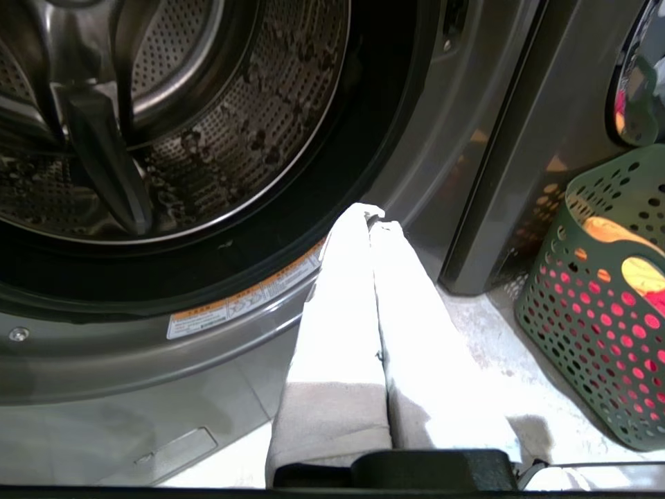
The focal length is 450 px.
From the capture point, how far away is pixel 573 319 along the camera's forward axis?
27.15 inches

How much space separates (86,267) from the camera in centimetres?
40.3

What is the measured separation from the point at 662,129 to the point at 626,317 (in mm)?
290

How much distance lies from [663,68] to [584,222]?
280 mm

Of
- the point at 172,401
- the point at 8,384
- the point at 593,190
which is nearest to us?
the point at 8,384

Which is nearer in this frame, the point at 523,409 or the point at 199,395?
the point at 199,395

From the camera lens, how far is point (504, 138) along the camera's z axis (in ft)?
1.904

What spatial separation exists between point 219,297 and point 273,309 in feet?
0.210

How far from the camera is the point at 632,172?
28.34 inches

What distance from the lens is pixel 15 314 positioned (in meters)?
0.331

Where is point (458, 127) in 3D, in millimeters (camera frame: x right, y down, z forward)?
(134, -129, 479)

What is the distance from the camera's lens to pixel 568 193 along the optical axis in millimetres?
636

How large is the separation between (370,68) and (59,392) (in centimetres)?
41.9

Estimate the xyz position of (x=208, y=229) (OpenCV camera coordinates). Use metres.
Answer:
(-0.140, -0.023, 0.508)

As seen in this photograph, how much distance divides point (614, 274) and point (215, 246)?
19.90 inches

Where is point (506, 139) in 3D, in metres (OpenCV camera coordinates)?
(0.223, -0.141, 0.581)

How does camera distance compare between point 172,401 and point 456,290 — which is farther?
point 456,290

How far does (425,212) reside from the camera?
1.753 feet

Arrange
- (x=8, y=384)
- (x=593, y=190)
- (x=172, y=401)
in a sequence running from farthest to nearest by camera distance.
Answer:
(x=593, y=190) → (x=172, y=401) → (x=8, y=384)

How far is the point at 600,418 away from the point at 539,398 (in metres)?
0.103

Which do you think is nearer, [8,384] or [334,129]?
[8,384]

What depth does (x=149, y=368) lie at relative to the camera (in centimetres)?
43.5

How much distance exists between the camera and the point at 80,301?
0.365 metres
